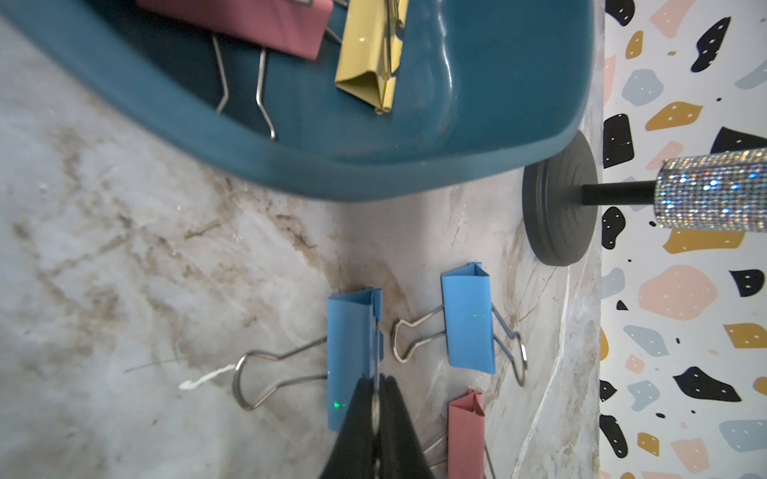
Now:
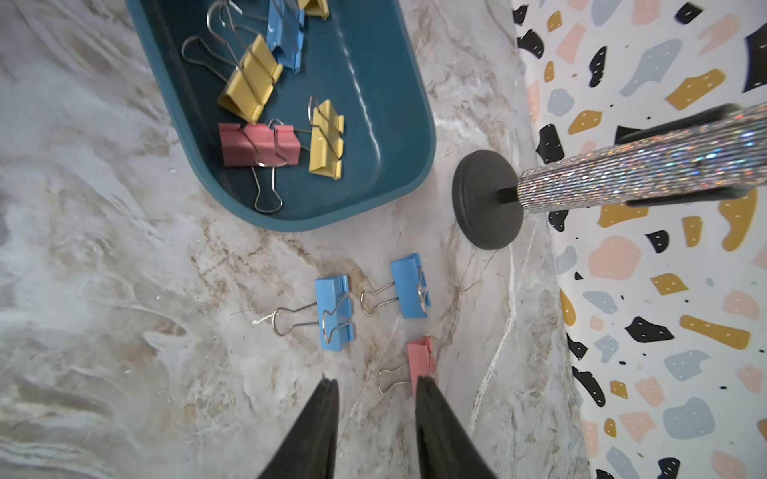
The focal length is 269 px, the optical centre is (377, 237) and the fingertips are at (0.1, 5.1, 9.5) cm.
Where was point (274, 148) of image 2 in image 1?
[275, 1]
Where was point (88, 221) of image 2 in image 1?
out of view
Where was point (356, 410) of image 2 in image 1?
out of view
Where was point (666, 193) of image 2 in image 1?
out of view
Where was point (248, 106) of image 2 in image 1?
out of view
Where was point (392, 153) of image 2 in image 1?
[481, 88]
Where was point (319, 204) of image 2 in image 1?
[344, 152]
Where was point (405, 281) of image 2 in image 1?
[462, 308]
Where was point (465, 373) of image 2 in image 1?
[508, 435]
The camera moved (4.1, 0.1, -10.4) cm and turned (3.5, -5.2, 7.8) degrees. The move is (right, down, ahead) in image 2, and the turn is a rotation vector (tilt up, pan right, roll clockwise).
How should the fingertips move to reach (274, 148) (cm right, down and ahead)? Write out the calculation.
In image 1: (275, 1)
Lens distortion: small
Without the rotation = (275, 1) rotated by (-3.5, 5.2, -7.8) degrees = (279, 49)
Shift in y = 49 - 148 = -99 px
Pixels from centre = 49 - 237 = -188 px
Depth = (focal length * move down - pixels from centre * move ahead) / shift = (269 * 0.1 - (-188) * (-10.4)) / (-99) = (26.9 - 1955.2) / (-99) = -1928.3 / (-99) = 19.5 cm
Right of the camera ~ -7.5 cm
Down from the camera ~ -6.0 cm
From the fingertips = (right, down, depth) - fingertips = (-7.5, -6.0, 19.5) - (0.1, 5.1, 9.5) = (-7.6, -11.1, 10.0) cm
Between the fingers? no
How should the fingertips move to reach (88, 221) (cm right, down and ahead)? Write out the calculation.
In image 1: out of view, so can't triangulate
Depth by eye ~ 15.5 cm
Right of the camera = (x - centre x) * depth / focal length = (88 - 377) * 15.5 / 269 = -16.7 cm
Down from the camera = (y - centre y) * depth / focal length = (221 - 237) * 15.5 / 269 = -0.9 cm
From the fingertips = (right, down, depth) - fingertips = (-16.7, -0.9, 15.5) - (0.1, 5.1, 9.5) = (-16.8, -6.0, 6.0) cm
Between the fingers? no
